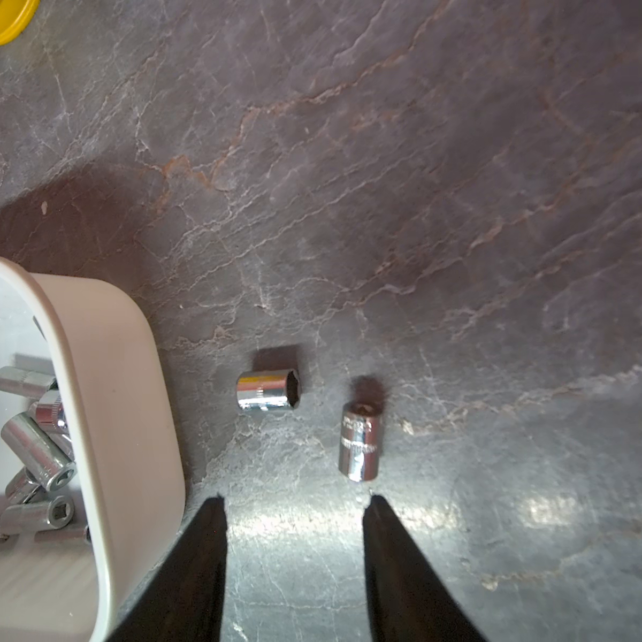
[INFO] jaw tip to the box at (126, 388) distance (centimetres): 9.8
